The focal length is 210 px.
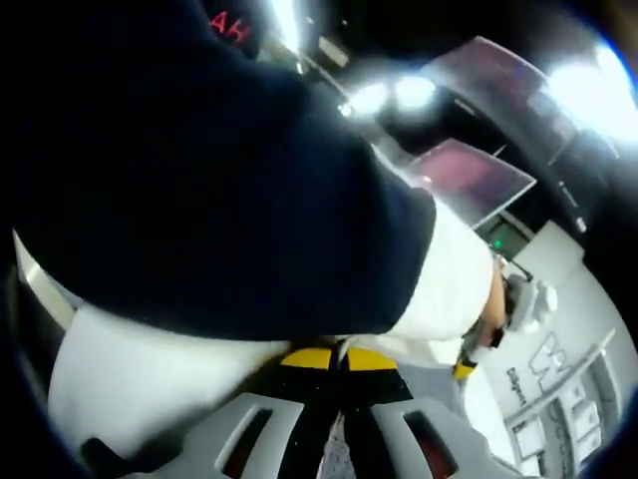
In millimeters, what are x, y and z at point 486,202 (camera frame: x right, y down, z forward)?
(297, -88, 321)

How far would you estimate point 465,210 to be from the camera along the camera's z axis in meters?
0.35

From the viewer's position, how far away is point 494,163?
1.150ft

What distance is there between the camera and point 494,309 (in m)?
0.18

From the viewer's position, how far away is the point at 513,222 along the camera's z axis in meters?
2.52

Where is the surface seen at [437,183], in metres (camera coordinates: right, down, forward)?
(0.251, -0.156, 0.448)

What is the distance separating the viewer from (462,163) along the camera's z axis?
1.404 ft

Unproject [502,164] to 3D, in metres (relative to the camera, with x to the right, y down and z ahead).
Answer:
(0.383, -0.188, 0.332)

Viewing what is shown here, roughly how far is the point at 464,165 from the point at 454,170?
0.03 m

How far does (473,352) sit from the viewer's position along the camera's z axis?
0.21 metres

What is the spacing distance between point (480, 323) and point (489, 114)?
0.48m

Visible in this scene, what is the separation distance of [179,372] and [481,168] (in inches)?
22.17

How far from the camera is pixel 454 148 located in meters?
0.49

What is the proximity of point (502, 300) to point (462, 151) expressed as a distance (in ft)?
1.49

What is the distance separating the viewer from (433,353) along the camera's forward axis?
280mm

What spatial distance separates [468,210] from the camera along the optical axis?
0.34 meters

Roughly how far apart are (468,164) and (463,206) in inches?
6.04
